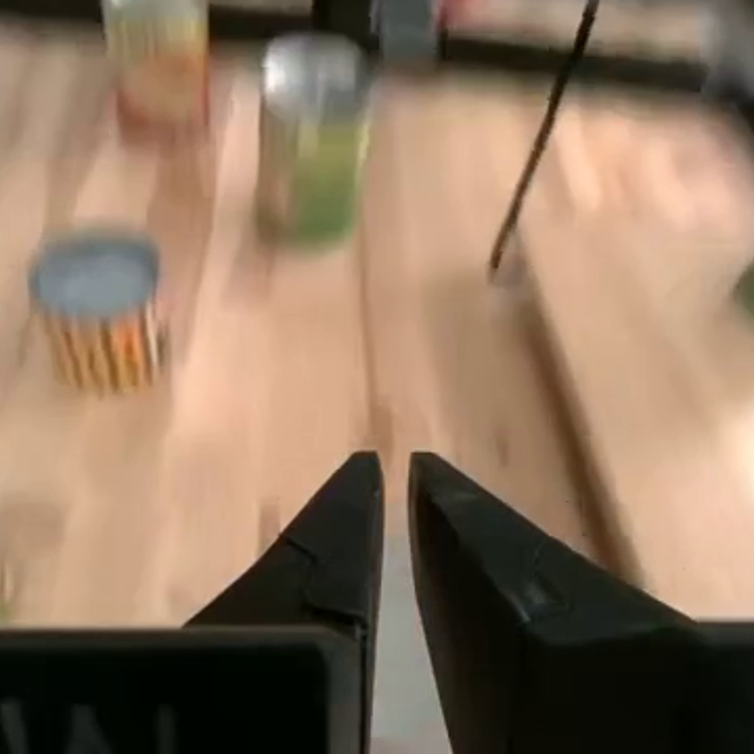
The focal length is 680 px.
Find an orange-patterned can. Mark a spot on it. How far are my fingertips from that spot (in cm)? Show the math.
Where the fingertips would meet: pixel (405, 495), depth ≈ 10.9 cm
Orange-patterned can: pixel (149, 105), depth ≈ 46.0 cm
Ahead = object depth − fingertip depth = 46.0 − 10.9 = 35.1 cm
Right of the fingertips ≈ -13.9 cm
Down from the fingertips ≈ -20.4 cm
Total distance = √(ahead² + right² + down²) = √(35.1² + (-13.9)² + (-20.4)²) = 42.9 cm
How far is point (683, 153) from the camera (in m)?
0.56
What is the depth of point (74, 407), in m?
0.35
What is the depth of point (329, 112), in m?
0.37
